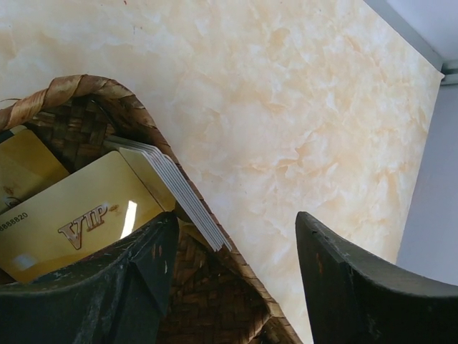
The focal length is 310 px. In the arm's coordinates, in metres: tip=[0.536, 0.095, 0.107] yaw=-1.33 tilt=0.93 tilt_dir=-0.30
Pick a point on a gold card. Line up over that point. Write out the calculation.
Gold card: pixel (87, 211)
Going straight down, the gripper lands at: (170, 193)
Error right in the picture ≈ -0.057 m
Error up in the picture ≈ 0.001 m
Picture right, in the arm's axes = (cos(yaw), sin(yaw)) = (cos(-1.33), sin(-1.33)) = (0.238, -0.971)
Picture up, in the arm's axes = (-sin(yaw), cos(yaw)) = (0.971, 0.238)
Move = error right × picture right + error up × picture up = -0.057 × (0.238, -0.971) + 0.001 × (0.971, 0.238) = (-0.013, 0.056) m
New position = tip + move = (0.536, 0.095) + (-0.013, 0.056) = (0.523, 0.151) m
Length of the move = √((-0.013)² + 0.056²) = 0.057 m
Lined up to begin with (within 0.02 m)? 0.057 ≥ 0.02, so no
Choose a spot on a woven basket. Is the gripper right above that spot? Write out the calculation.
Woven basket: pixel (224, 311)
Going straight down, the gripper lands at: (170, 193)
Error right in the picture ≈ 0.014 m
Error up in the picture ≈ -0.068 m
Picture right, in the arm's axes = (cos(yaw), sin(yaw)) = (cos(-1.33), sin(-1.33)) = (0.238, -0.971)
Picture up, in the arm's axes = (-sin(yaw), cos(yaw)) = (0.971, 0.238)
Move = error right × picture right + error up × picture up = 0.014 × (0.238, -0.971) + (-0.068) × (0.971, 0.238) = (-0.063, -0.030) m
New position = tip + move = (0.536, 0.095) + (-0.063, -0.030) = (0.473, 0.065) m
Length of the move = √((-0.063)² + (-0.030)²) = 0.070 m
Lined up (within 0.02 m)? 0.070 ≥ 0.02, so no
